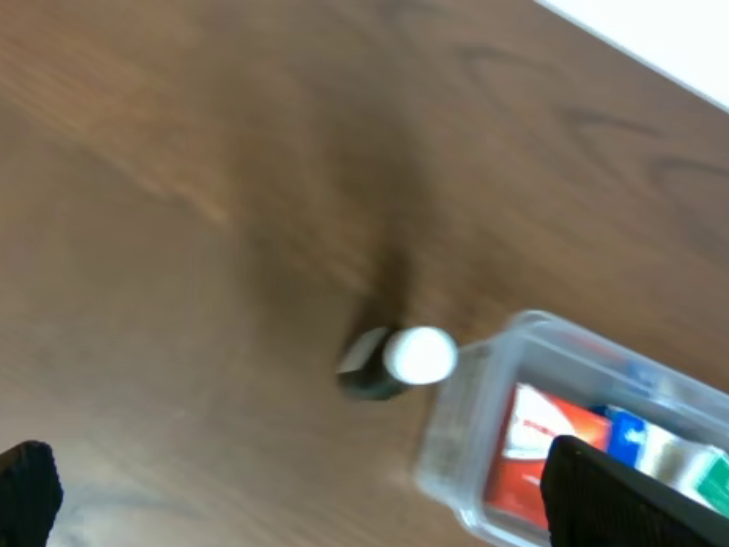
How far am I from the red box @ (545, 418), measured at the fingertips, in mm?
about 315 mm
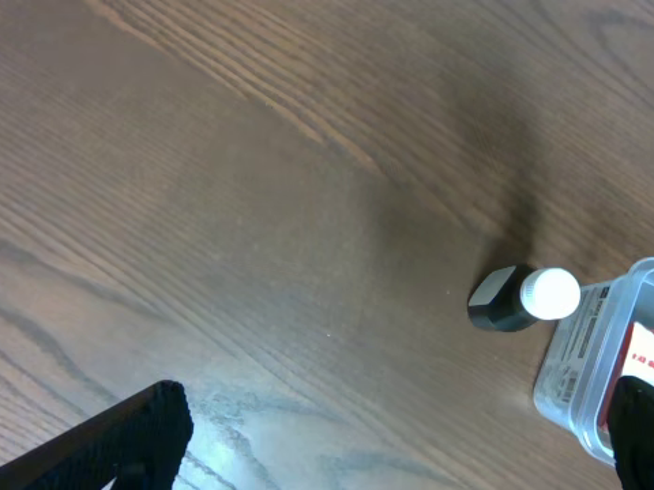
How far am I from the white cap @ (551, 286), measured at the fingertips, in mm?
about 187 mm
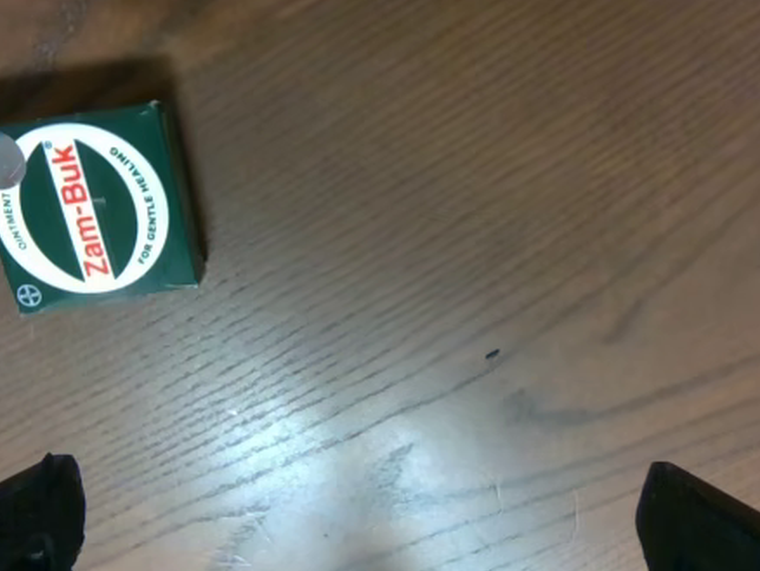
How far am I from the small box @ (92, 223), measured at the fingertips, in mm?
about 137 mm
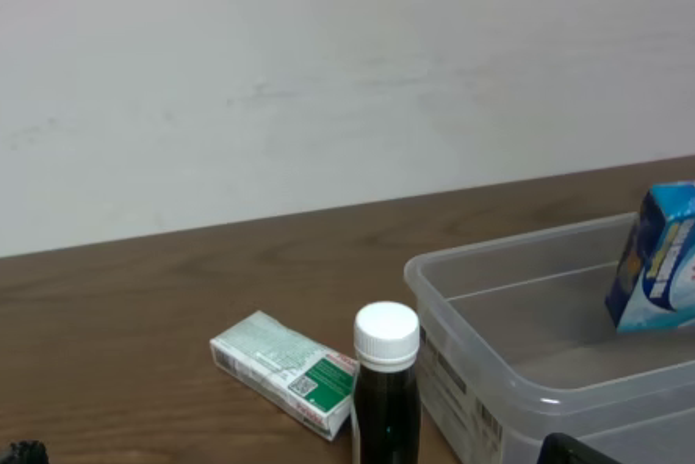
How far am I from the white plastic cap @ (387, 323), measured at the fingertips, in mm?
about 143 mm
